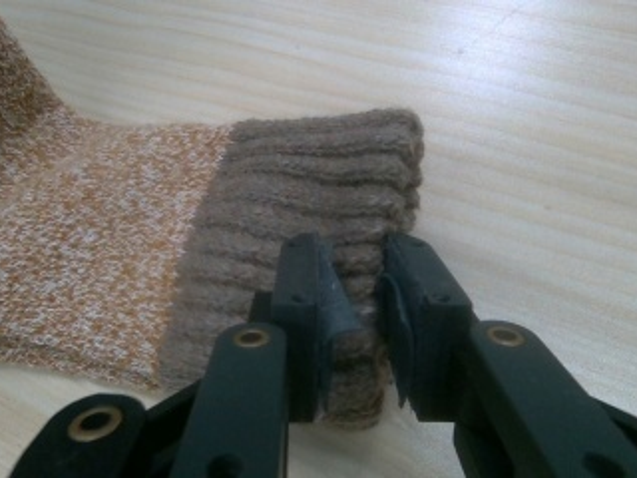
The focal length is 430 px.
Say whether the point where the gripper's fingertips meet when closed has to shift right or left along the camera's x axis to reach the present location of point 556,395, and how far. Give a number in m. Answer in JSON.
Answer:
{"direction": "right", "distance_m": 0.024}

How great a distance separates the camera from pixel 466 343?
7.0 centimetres

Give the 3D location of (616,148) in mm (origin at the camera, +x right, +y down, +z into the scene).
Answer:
(104, -32, 151)

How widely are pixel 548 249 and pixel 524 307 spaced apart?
21 millimetres

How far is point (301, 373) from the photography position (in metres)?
0.076

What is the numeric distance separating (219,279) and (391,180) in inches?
2.13

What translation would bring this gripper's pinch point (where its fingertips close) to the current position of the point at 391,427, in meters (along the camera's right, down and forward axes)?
(0.015, 0.050, 0.018)

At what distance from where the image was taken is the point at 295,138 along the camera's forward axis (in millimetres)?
137

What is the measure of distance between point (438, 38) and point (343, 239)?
0.126m

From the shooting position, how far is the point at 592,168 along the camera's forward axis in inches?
5.87

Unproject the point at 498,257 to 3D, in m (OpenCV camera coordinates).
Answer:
(0.059, 0.006, 0.143)

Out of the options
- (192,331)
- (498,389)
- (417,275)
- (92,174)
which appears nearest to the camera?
(498,389)

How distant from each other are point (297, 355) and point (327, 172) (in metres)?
0.057

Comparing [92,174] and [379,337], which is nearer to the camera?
[379,337]

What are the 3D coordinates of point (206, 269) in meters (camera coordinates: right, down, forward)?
(-0.033, 0.009, 0.126)

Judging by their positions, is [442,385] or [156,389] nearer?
[442,385]

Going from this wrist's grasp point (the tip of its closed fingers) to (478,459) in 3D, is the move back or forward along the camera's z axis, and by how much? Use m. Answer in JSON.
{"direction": "back", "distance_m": 0.047}

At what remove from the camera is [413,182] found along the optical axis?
0.369ft

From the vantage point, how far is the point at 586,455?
0.154 feet

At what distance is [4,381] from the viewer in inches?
5.87

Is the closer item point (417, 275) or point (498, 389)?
point (498, 389)

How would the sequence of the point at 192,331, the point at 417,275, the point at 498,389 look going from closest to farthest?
the point at 498,389 < the point at 417,275 < the point at 192,331

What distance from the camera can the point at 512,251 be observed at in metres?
0.142

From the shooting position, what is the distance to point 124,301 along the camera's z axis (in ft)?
0.470

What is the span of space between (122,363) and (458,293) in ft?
0.329

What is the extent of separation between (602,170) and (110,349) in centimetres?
17.1

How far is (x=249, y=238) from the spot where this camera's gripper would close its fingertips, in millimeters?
29
